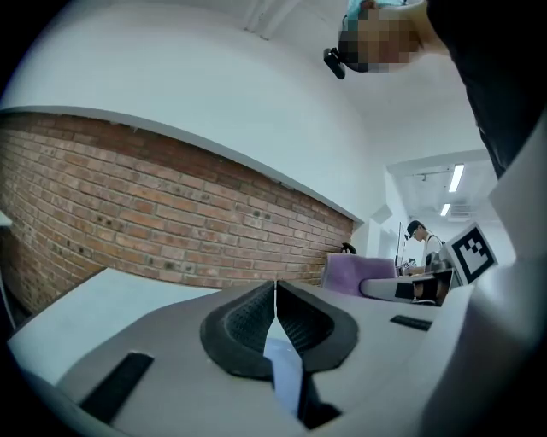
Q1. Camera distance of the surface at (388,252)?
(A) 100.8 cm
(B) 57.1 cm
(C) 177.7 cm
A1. C

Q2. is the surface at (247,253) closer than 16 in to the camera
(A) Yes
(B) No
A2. B

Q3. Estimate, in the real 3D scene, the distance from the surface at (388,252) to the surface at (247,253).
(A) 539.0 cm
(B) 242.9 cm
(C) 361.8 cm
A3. B

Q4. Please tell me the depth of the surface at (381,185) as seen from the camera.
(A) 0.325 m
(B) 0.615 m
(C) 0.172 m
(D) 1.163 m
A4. D

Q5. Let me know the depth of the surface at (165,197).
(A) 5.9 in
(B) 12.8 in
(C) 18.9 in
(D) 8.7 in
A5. C

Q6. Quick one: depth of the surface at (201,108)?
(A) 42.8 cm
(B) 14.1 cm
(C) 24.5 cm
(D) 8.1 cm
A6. A

